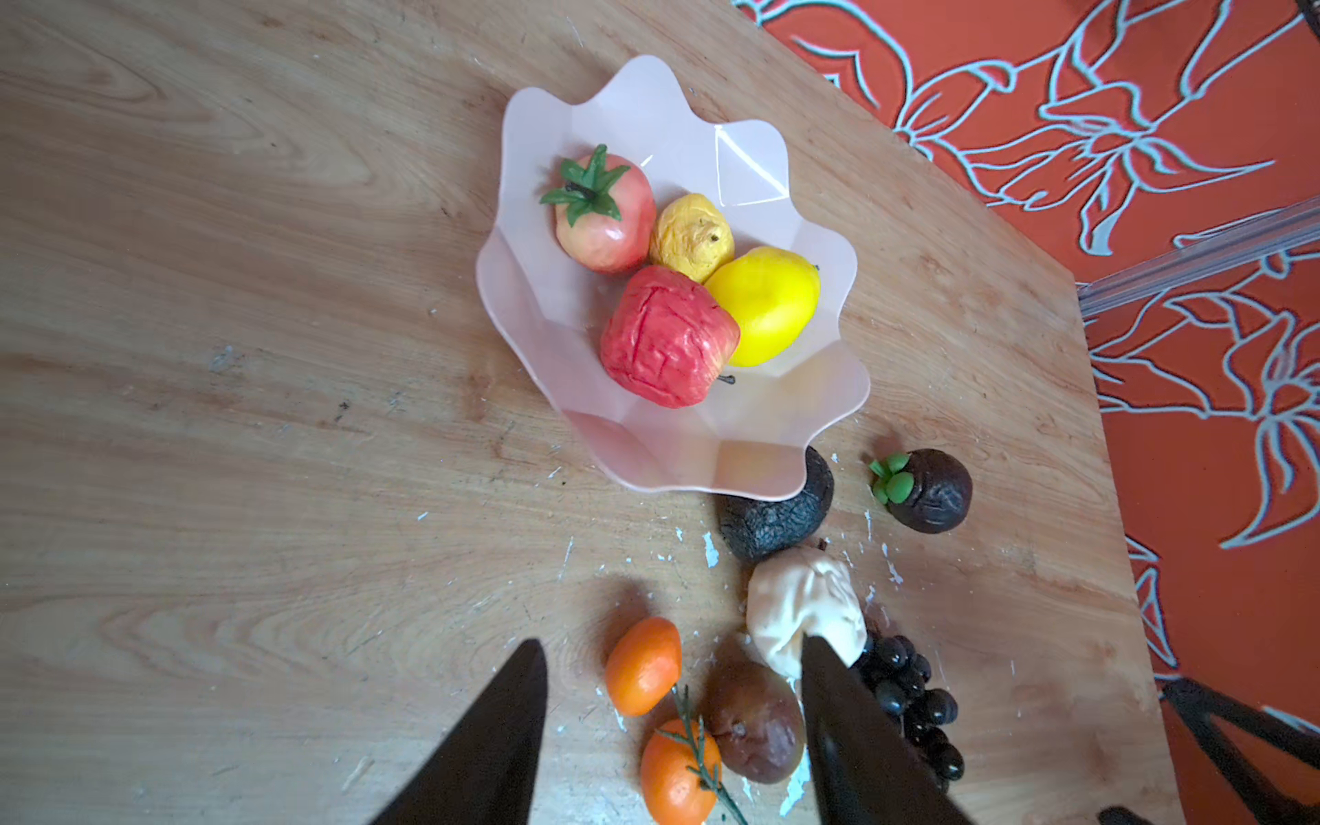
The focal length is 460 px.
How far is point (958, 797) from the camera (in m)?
0.346
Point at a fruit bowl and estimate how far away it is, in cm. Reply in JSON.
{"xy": [726, 445], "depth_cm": 28.5}
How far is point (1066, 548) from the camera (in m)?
0.508
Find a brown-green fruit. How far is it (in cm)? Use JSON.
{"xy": [753, 717], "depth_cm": 23.6}
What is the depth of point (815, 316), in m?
0.327
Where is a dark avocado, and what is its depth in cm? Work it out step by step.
Position in the image: (763, 528)
Edges: (724, 538), (833, 478)
Apparent size = √((833 − 724)² + (538 − 478)²) = 124 px
True size ≈ 7.4 cm
Distance from the camera = focal length × true size ÷ apparent size = 460 × 7.4 ÷ 124 = 27.5 cm
